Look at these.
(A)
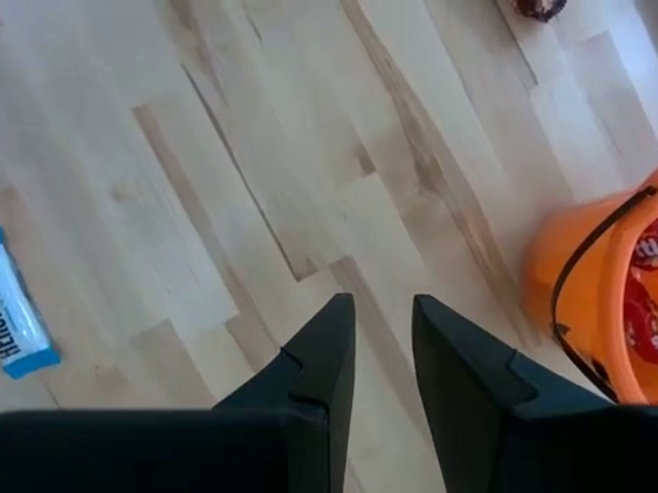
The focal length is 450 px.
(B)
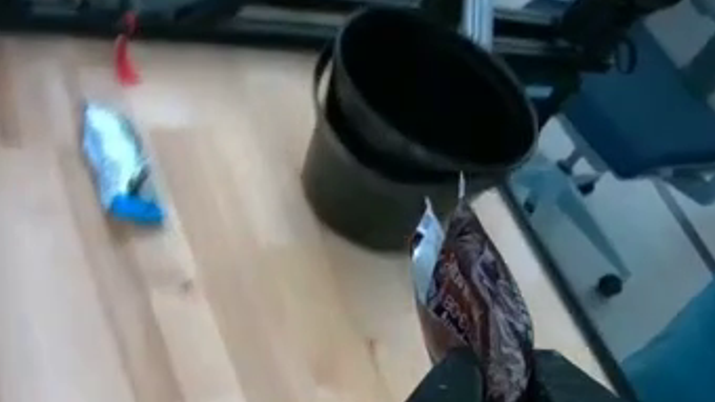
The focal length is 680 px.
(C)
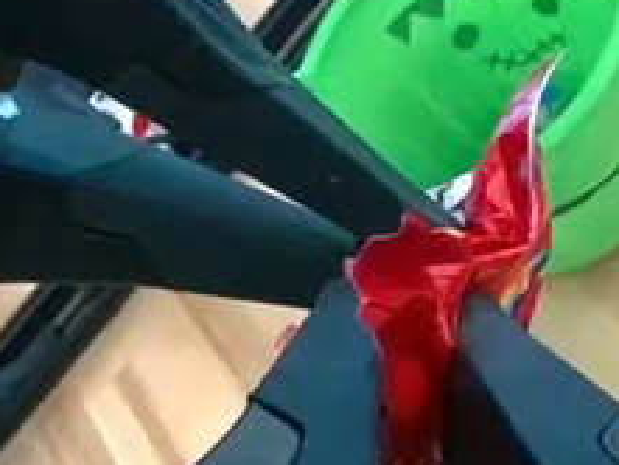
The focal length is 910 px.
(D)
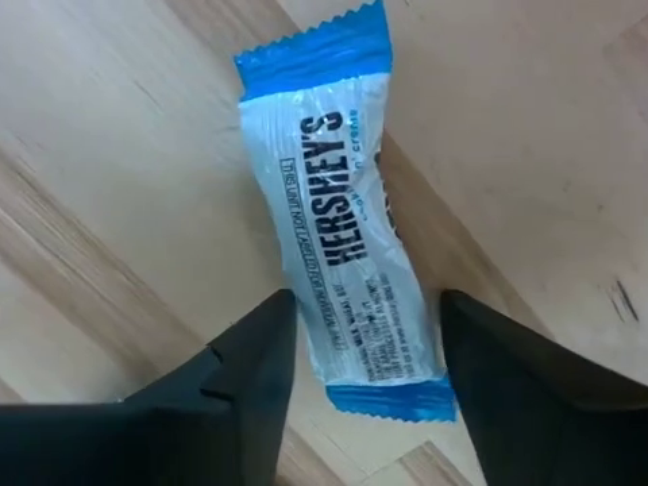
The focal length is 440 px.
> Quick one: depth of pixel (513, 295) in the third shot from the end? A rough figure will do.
108 mm
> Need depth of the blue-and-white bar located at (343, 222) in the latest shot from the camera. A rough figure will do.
90 mm
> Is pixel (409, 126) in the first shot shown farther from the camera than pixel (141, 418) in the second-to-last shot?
no
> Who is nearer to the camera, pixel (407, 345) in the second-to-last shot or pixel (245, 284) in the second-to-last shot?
pixel (407, 345) in the second-to-last shot
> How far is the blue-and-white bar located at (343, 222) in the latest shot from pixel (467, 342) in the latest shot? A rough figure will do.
36 mm
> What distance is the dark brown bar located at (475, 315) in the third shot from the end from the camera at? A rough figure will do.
106 mm
